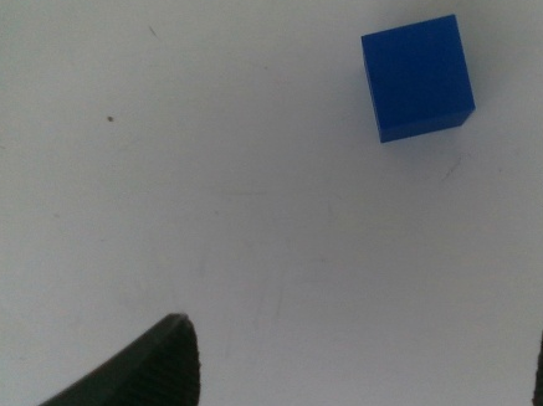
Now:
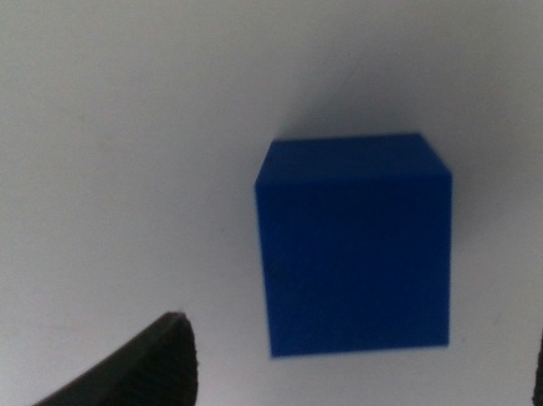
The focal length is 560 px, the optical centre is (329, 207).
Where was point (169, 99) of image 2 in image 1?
[314, 61]
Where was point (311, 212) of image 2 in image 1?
[396, 59]
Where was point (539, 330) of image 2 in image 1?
out of view
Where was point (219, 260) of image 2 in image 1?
[347, 147]
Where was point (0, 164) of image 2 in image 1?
[228, 109]
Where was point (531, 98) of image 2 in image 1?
[509, 27]
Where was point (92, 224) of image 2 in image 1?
[276, 135]
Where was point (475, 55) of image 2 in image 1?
[472, 9]
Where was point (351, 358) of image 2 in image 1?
[435, 202]
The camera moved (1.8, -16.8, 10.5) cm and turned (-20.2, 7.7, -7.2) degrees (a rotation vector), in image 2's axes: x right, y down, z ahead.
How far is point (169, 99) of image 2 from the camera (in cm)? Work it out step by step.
In image 1: (314, 61)
Lens distortion: small
Without the rotation = (314, 61) rotated by (20.2, -7.7, 7.2) degrees = (264, -192)
Disparity in y = -192 − 99 = -291 px
Pixels from centre = -192 − 207 = -399 px
Depth = (focal length × move down − pixels from centre × move ahead) ÷ disparity = (560 × (-16.8) − (-399) × 10.5) ÷ (-291) = (-9408 − (-4189.5)) ÷ (-291) = -5218.5 ÷ (-291) = 17.9 cm
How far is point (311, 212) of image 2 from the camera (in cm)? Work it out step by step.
In image 1: (396, 59)
Lens distortion: small
Without the rotation = (396, 59) rotated by (20.2, -7.7, 7.2) degrees = (360, -175)
Disparity in y = -175 − 212 = -387 px
Pixels from centre = -175 − 207 = -382 px
Depth = (focal length × move down − pixels from centre × move ahead) ÷ disparity = (560 × (-16.8) − (-382) × 10.5) ÷ (-387) = (-9408 − (-4011)) ÷ (-387) = -5397 ÷ (-387) = 13.9 cm
